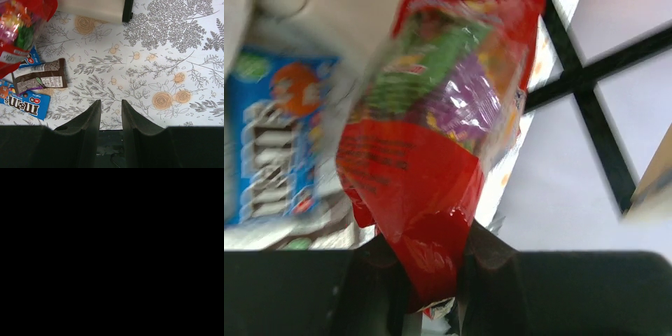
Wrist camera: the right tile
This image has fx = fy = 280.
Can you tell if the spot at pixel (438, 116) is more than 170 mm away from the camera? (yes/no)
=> No
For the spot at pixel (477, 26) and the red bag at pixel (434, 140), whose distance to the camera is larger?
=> The spot at pixel (477, 26)
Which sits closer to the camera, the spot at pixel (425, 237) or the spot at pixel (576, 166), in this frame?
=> The spot at pixel (425, 237)
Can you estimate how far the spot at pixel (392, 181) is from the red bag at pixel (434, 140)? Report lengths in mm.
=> 17 mm
